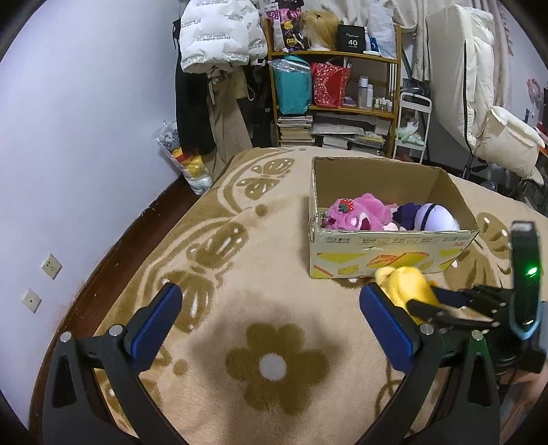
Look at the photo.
### Find the distance between the spot at (322, 115) and the spot at (288, 145). Give it in meters.
0.273 meters

### How far off is the spot at (322, 115) from whoever took this picture (meters)?
1.076 meters

### how far away is the spot at (288, 145) from the camera in this shot
Give it in meters.
1.183 meters

### I need to know: is the spot at (397, 243) nearer the camera than the spot at (312, 153) is?
yes

